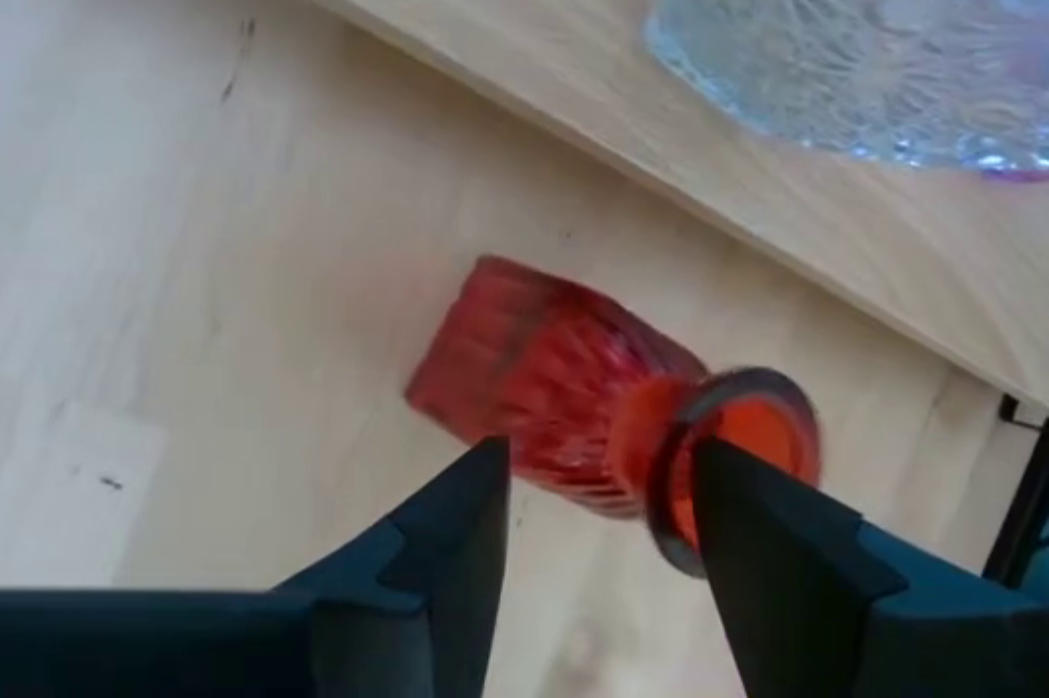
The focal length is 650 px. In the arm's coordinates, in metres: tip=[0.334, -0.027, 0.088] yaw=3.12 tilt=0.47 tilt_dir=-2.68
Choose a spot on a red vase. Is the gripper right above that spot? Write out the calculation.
Red vase: pixel (547, 371)
Spot straight below the gripper: (568, 444)
Gap right in the image ≈ 0.003 m
Gap up in the image ≈ 0.011 m
Image right, in the arm's axes = (cos(yaw), sin(yaw)) = (cos(3.12), sin(3.12)) = (-1.000, 0.022)
Image up, in the arm's axes = (-sin(yaw), cos(yaw)) = (-0.022, -1.000)
Move = gap right × image right + gap up × image up = 0.003 × (-1.000, 0.022) + 0.011 × (-0.022, -1.000) = (-0.003, -0.011) m
Target = tip + move = (0.334, -0.027) + (-0.003, -0.011) = (0.331, -0.038) m
Length of the move = √((-0.003)² + (-0.011)²) = 0.011 m
Lined up (within 0.02 m)? 0.011 < 0.02, so yes
